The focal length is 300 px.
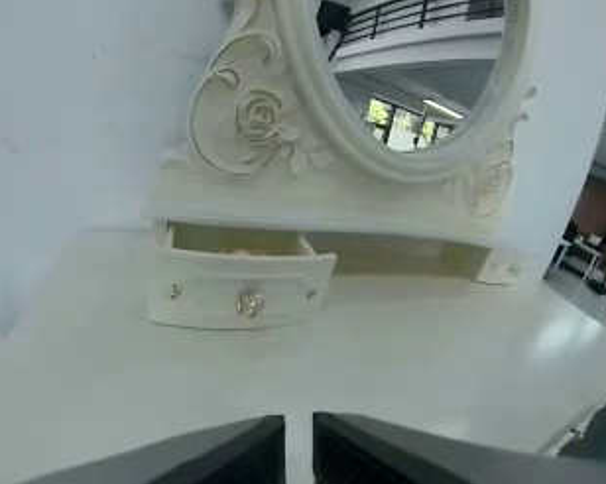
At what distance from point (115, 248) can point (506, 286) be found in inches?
30.69

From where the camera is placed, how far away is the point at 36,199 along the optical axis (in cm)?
36.5

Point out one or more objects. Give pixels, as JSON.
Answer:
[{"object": "oval mirror", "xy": [408, 2]}]

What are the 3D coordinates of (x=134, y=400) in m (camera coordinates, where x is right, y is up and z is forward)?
(-0.126, -0.116, 0.182)

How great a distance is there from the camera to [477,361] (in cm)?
32.8

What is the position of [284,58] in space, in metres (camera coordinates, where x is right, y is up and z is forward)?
(-0.024, 0.260, 0.390)

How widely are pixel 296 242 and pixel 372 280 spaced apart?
0.179 m

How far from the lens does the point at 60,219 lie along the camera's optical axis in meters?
0.387

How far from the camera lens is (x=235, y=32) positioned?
35.8 cm

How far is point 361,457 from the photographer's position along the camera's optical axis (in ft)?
0.232

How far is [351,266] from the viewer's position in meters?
0.507

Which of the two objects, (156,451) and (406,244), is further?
(406,244)

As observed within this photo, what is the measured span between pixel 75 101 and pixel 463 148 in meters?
0.669

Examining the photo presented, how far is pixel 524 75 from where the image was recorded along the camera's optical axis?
0.528m

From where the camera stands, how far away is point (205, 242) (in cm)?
33.2

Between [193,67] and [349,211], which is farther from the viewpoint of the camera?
[349,211]

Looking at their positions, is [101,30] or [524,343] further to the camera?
[524,343]

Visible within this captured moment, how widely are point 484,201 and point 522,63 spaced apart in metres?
0.315
